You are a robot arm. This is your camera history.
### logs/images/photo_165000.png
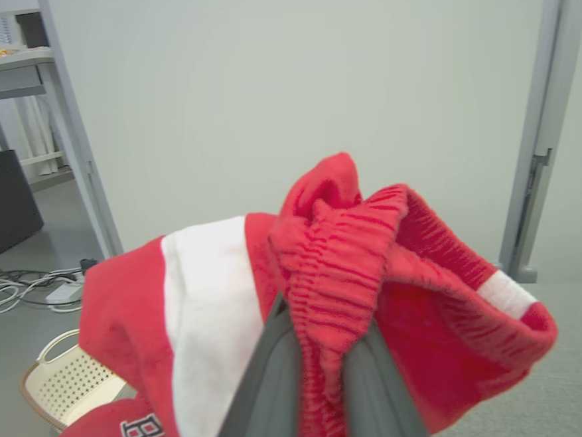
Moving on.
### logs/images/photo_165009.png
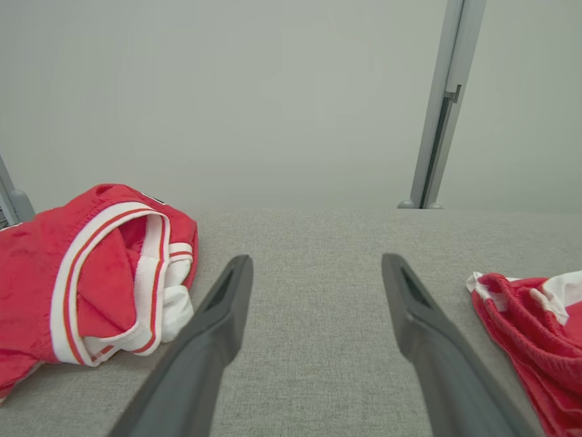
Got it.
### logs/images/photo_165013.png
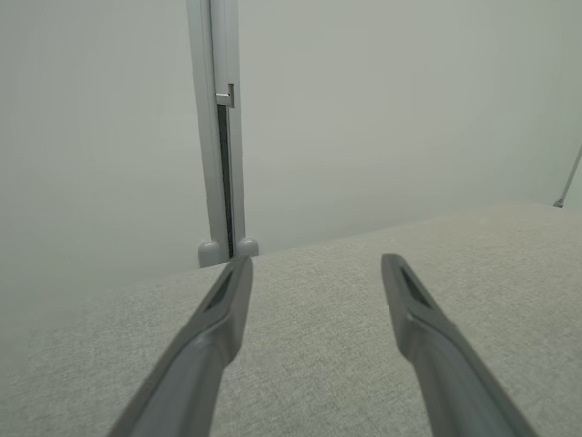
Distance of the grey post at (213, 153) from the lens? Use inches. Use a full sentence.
The estimated depth of the grey post at (213, 153) from the camera is 22.1 inches.
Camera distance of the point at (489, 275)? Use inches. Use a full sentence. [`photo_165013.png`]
The estimated depth of the point at (489, 275) from the camera is 10.7 inches.
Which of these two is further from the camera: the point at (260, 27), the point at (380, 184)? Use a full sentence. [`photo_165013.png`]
In terms of distance to the camera, between the point at (260, 27) and the point at (380, 184) the larger belongs to the point at (380, 184).
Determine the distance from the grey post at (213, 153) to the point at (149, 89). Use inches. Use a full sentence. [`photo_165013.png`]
The segment joining the grey post at (213, 153) and the point at (149, 89) has a length of 5.0 inches.
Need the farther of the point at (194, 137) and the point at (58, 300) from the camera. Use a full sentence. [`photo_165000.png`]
Of the point at (194, 137) and the point at (58, 300), the camera is farther from the point at (58, 300).
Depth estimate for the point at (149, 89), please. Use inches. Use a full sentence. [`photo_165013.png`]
Relative to the camera, the point at (149, 89) sits at a depth of 19.3 inches.
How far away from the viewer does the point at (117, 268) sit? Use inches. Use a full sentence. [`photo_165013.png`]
The distance between the lens and the point at (117, 268) is 22.2 inches.
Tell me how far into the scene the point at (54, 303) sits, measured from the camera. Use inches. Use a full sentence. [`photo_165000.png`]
The distance between the lens and the point at (54, 303) is 48.5 inches.
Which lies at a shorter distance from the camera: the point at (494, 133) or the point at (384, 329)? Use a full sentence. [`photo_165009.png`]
Depth-wise, of the point at (494, 133) and the point at (384, 329), the nearer is the point at (384, 329).
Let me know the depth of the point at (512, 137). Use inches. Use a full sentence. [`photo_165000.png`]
The camera is separated from the point at (512, 137) by 24.2 inches.
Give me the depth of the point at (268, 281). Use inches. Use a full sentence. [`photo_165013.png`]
The point at (268, 281) appears at a camera distance of 10.8 inches.
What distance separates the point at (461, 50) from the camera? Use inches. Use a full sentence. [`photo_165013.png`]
The z-distance from the camera to the point at (461, 50) is 25.7 inches.
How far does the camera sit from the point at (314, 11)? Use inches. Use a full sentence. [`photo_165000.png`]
The depth of the point at (314, 11) is 24.6 inches.
